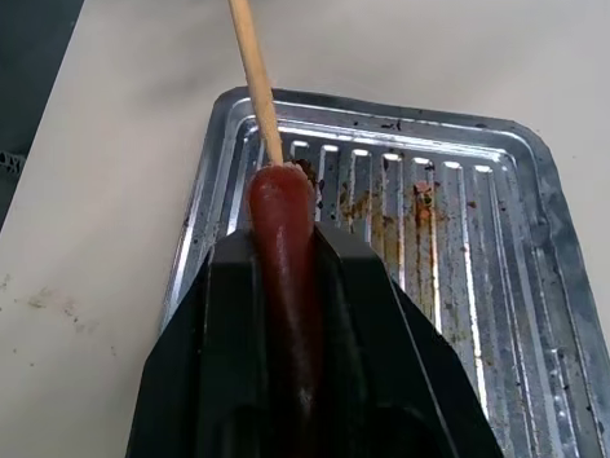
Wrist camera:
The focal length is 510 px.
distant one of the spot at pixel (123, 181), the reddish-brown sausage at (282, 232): The spot at pixel (123, 181)
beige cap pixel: No beige cap in view
